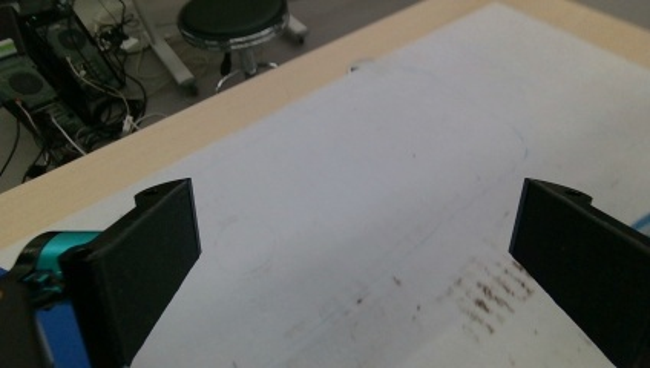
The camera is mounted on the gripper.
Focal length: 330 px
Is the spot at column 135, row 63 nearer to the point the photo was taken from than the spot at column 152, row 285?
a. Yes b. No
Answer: b
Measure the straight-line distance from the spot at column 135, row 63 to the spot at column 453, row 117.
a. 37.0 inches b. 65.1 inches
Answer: b
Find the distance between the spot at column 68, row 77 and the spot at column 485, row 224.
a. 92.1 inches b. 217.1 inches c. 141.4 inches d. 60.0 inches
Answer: d
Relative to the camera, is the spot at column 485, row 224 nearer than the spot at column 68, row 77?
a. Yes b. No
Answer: a
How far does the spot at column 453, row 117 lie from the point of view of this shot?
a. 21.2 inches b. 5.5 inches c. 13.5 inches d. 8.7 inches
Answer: c
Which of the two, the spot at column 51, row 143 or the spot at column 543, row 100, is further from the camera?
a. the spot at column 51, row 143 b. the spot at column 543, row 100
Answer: a
